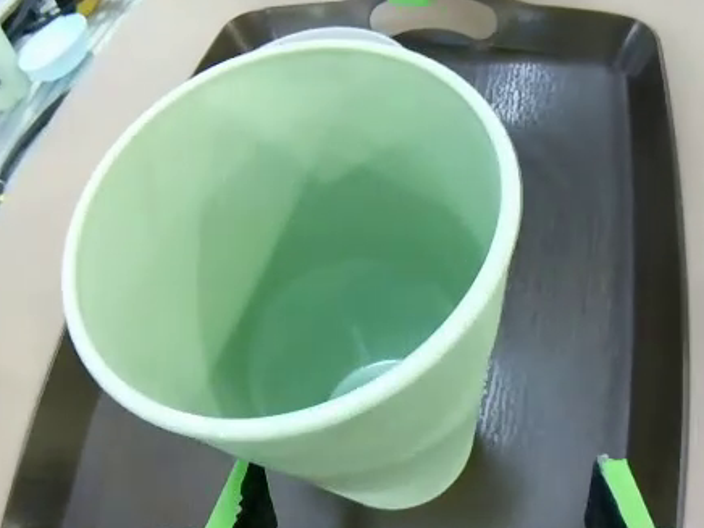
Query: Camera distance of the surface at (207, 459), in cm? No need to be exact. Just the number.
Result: 25
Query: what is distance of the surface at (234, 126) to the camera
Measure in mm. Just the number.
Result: 123
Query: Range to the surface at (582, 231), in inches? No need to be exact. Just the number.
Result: 11
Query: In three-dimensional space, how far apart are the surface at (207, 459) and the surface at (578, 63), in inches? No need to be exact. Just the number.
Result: 12
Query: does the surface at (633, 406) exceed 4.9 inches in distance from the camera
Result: yes
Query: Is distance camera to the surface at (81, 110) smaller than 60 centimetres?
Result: yes
